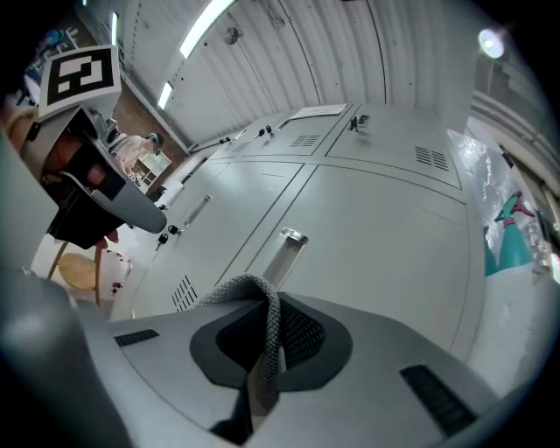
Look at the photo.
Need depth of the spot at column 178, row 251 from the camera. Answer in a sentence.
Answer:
That's 27.0 centimeters.
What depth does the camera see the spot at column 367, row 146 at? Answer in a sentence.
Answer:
It's 22.2 centimeters away.
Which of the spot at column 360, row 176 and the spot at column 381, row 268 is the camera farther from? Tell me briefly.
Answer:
The spot at column 360, row 176, by depth.
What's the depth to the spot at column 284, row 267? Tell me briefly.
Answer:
16.2 centimeters from the camera.
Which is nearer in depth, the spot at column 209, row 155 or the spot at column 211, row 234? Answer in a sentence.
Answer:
The spot at column 211, row 234 sits closer.
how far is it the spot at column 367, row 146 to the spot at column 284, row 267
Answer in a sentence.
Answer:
My estimate is 28.9 centimeters.
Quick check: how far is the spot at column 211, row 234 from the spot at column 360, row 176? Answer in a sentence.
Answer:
It's about 29.4 centimeters.
